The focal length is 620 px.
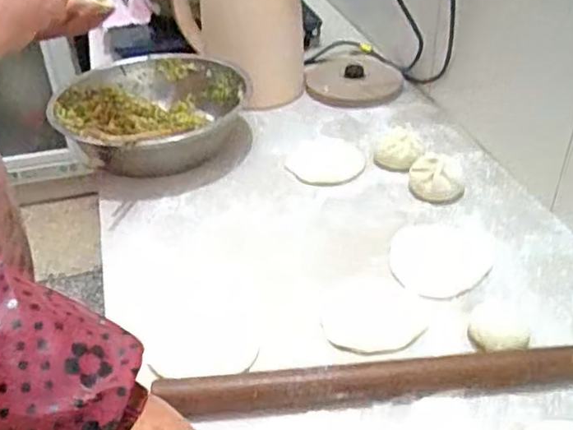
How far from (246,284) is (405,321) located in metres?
0.183

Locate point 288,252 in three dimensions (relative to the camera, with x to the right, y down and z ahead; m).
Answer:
(0.003, 0.043, 0.704)

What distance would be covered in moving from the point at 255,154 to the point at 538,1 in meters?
0.406

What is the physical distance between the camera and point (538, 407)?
20.37 inches

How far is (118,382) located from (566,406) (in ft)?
1.277

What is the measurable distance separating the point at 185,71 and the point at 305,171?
278mm

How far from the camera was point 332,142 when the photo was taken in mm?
895

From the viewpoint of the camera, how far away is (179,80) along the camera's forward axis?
95.9cm

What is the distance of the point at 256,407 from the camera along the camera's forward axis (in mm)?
510

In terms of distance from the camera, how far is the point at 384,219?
737 millimetres

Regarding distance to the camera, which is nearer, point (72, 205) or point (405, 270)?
point (405, 270)

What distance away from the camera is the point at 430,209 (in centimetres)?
75.4

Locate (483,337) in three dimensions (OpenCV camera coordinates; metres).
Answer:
(0.182, 0.113, 0.569)

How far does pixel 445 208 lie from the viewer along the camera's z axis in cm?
75.4

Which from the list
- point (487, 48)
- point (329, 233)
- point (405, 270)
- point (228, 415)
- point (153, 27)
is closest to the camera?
point (228, 415)

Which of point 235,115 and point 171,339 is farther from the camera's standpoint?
point 235,115

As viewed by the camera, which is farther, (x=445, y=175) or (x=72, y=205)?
(x=72, y=205)

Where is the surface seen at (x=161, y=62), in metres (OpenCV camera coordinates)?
(-0.193, -0.235, 0.963)

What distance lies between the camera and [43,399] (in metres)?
0.288

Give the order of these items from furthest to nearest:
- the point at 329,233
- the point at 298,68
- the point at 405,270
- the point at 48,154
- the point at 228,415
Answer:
the point at 48,154 → the point at 298,68 → the point at 329,233 → the point at 405,270 → the point at 228,415

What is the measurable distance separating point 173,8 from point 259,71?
0.606 ft

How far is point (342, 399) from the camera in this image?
20.22 inches

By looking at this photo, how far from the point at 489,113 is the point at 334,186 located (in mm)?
290
